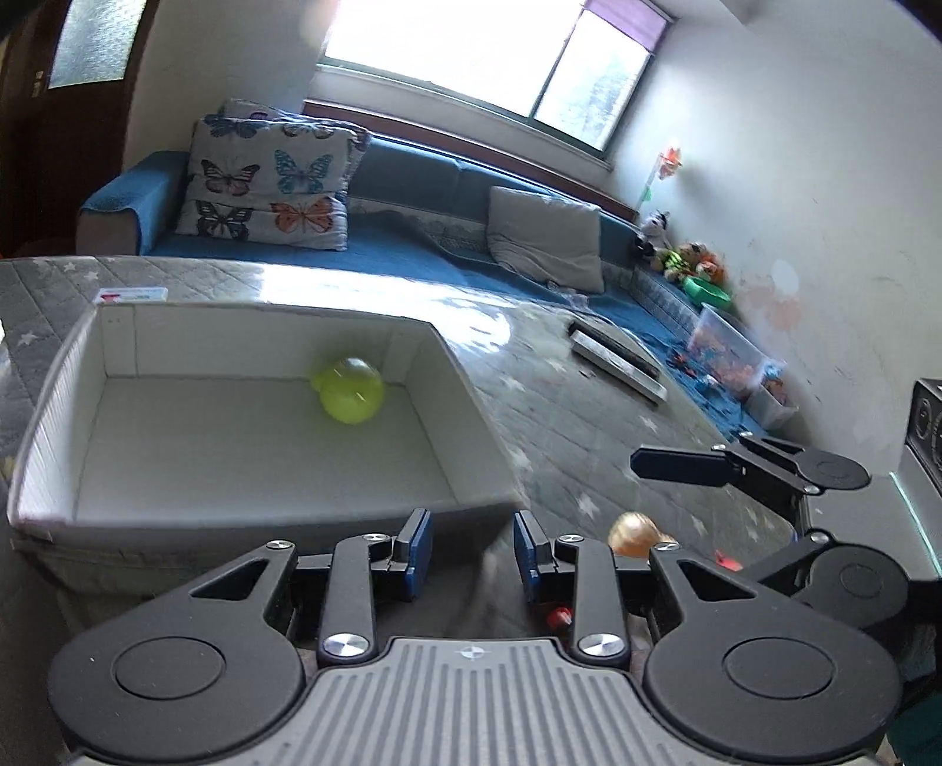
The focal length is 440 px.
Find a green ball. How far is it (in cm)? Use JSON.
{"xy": [351, 386], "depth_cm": 30.4}
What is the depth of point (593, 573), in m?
0.088
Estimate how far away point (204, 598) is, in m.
0.063
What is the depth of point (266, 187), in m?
1.216
